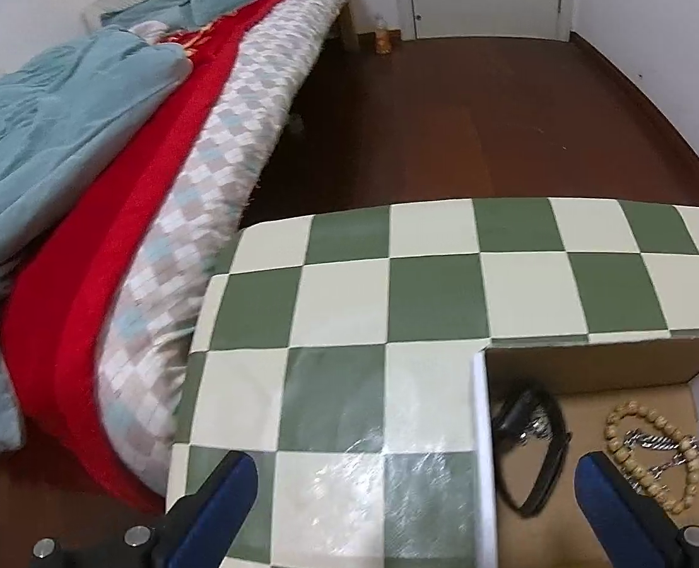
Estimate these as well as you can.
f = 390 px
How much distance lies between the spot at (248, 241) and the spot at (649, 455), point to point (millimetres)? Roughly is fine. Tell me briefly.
Approximately 376 mm.
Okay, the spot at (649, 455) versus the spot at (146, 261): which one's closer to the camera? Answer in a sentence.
That's the spot at (649, 455).
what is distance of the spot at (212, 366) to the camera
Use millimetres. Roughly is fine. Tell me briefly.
Close to 291 mm.
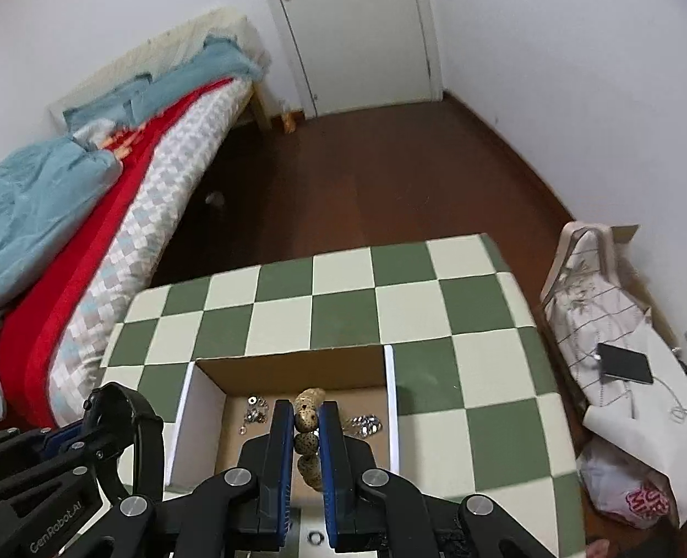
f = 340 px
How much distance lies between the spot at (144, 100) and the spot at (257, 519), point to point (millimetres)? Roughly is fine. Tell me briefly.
Approximately 2016 mm.
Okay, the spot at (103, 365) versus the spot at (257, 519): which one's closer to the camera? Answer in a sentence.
That's the spot at (257, 519).
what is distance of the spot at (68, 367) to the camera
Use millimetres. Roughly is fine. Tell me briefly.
Close to 368 mm.
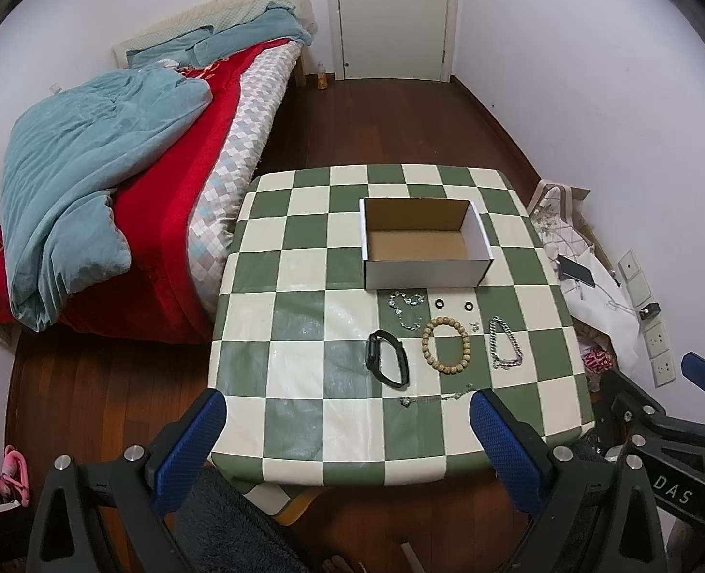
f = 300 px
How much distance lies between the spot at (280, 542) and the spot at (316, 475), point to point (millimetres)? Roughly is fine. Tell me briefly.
Approximately 142 mm.
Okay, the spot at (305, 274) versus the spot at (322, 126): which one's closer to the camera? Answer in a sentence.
That's the spot at (305, 274).
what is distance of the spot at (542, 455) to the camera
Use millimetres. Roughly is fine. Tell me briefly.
Close to 62 mm.
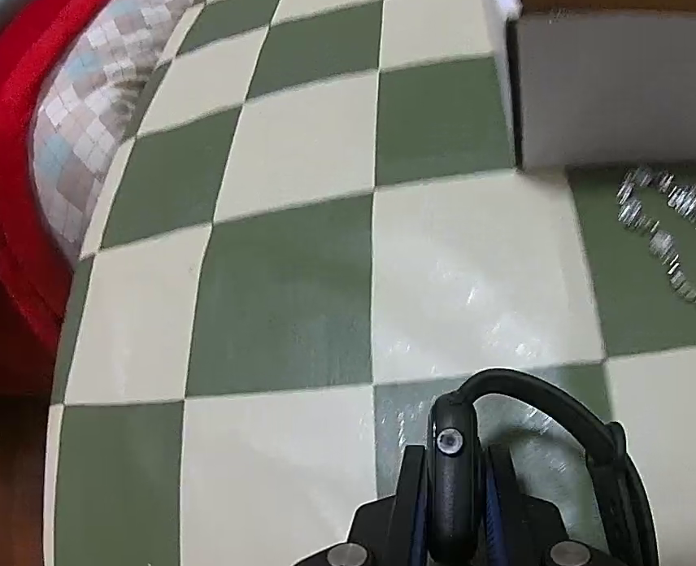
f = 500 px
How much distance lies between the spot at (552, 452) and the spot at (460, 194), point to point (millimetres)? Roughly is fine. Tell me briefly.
Approximately 97 mm.
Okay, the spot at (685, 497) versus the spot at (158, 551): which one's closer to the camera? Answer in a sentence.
That's the spot at (685, 497).
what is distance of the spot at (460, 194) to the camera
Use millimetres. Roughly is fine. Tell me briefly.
Close to 179 mm.
